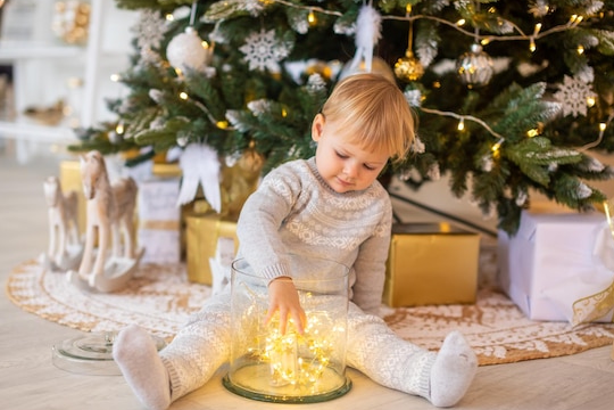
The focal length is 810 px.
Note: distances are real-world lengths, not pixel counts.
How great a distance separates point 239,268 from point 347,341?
192 mm

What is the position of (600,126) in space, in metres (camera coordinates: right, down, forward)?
(0.56, -0.15, 1.56)

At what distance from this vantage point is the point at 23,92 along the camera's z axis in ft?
13.3

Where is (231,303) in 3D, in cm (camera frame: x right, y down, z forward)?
(-11, 14, 114)

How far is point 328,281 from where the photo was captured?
3.67 ft

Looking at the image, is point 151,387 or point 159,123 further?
point 159,123

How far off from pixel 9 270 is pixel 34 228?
21.1 inches

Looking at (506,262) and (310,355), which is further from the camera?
(506,262)

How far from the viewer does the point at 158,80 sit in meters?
1.65

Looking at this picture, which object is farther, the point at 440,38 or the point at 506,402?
the point at 440,38

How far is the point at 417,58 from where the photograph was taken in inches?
61.3

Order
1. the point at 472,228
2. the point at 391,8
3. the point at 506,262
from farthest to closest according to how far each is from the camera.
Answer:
the point at 472,228, the point at 506,262, the point at 391,8

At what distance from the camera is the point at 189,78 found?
159 cm

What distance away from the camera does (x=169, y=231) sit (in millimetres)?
1868

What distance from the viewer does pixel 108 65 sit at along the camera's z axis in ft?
9.98

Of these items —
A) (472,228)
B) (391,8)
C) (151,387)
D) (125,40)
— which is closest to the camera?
(151,387)

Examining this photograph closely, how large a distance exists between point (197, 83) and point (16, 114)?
2772 millimetres

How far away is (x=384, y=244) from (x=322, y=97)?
12.6 inches

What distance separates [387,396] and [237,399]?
0.67 feet

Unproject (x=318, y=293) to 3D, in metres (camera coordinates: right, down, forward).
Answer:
(0.02, 0.12, 1.11)

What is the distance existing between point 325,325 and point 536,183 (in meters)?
0.63

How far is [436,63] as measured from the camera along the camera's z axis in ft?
6.01

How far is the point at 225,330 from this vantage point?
1.17 m
